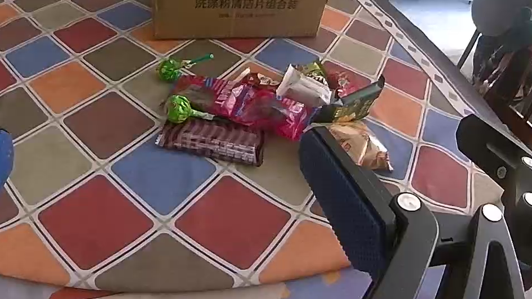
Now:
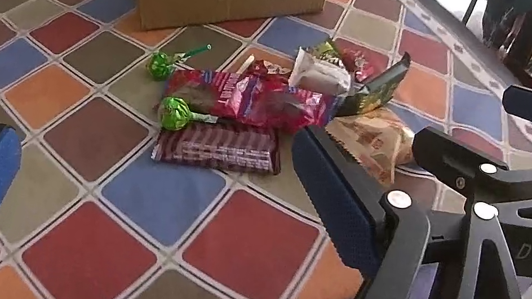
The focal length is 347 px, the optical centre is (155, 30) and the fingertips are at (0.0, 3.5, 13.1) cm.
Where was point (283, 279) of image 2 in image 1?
[257, 249]
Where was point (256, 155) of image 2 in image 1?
[243, 148]
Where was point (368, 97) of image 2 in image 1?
[343, 108]
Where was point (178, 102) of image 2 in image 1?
[182, 99]
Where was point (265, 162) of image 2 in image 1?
[250, 155]
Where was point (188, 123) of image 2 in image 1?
[189, 118]
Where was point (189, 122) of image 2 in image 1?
[190, 117]
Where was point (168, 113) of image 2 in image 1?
[173, 108]
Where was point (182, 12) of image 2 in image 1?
[191, 26]
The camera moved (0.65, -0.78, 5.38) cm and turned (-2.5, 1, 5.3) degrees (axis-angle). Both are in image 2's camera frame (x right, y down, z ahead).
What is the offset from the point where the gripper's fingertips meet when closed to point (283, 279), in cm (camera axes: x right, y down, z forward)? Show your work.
In image 1: (257, 249)
Lens distortion: too large to triangulate
Estimated depth ~ 15.6 cm
Right of the camera ~ 7.5 cm
Down from the camera ~ 14.7 cm
Offset = (right, down, depth) - fingertips = (7.5, 14.7, 15.6) - (0.0, 3.5, 13.1) = (7.5, 11.2, 2.5) cm
Is that point where the fingertips would close? no
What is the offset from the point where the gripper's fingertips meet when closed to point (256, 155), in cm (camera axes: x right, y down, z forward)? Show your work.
In image 1: (243, 148)
Lens distortion: large, but it mostly cancels out here
Without the rotation = (243, 148) rotated by (2.5, -1, -5.3) degrees = (245, 123)
Parallax in y = 123 - 155 = -32 px
Pixels from centre = 123 - 30 = 93 px
Depth = (focal length * move down - pixels from centre * move ahead) / parallax = (347 * (-0.78) - 93 * 5.38) / (-32) = (-270.66 - 500.34) / (-32) = -771 / (-32) = 24.1 cm
Right of the camera ~ 7.5 cm
Down from the camera ~ 9.3 cm
Offset = (right, down, depth) - fingertips = (7.5, 9.3, 24.1) - (0.0, 3.5, 13.1) = (7.5, 5.8, 11.0) cm
Is that point where the fingertips would close? no
